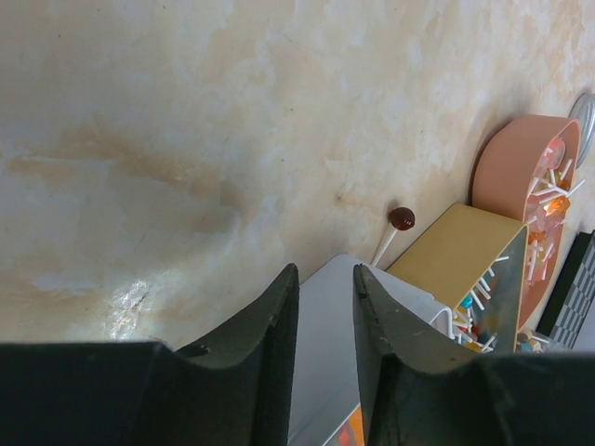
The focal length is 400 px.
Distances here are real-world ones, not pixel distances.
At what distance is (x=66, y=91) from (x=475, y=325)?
0.354 m

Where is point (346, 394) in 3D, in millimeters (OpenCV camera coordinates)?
(18, 63, 147)

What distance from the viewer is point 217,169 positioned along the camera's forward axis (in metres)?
0.149

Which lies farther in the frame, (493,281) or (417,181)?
(493,281)

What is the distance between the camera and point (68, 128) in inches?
4.53

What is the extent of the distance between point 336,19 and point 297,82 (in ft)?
0.103

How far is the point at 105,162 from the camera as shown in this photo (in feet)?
0.407

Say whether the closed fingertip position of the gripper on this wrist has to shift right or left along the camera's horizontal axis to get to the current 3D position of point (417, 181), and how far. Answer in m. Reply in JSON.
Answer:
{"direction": "right", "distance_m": 0.063}

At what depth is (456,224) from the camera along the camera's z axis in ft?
0.869

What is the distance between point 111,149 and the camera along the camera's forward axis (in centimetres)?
12.4

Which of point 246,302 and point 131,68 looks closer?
point 131,68

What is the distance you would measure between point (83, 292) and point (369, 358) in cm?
9.3

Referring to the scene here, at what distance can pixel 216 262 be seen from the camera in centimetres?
16.2

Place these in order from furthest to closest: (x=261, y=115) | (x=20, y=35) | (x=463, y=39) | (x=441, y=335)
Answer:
(x=463, y=39) → (x=261, y=115) → (x=20, y=35) → (x=441, y=335)

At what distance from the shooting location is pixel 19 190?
11.2 cm

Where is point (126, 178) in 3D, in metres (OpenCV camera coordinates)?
(-0.053, -0.014, 0.130)

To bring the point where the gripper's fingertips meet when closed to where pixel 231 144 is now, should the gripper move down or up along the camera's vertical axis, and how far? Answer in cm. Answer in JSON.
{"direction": "up", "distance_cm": 4.8}

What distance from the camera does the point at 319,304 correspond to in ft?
0.609

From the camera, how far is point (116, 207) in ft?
0.428

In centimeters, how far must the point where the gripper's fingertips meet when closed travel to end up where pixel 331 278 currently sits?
5.0

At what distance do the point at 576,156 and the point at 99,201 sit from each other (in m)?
0.344

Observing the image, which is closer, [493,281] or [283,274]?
[283,274]

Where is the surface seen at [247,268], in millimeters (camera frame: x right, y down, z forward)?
(-21, 20, 174)

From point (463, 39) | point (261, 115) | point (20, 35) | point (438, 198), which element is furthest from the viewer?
point (438, 198)

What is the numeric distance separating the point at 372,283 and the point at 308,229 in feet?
0.244

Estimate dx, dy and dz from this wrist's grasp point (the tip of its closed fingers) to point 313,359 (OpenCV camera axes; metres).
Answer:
(-0.004, 0.036, 0.013)
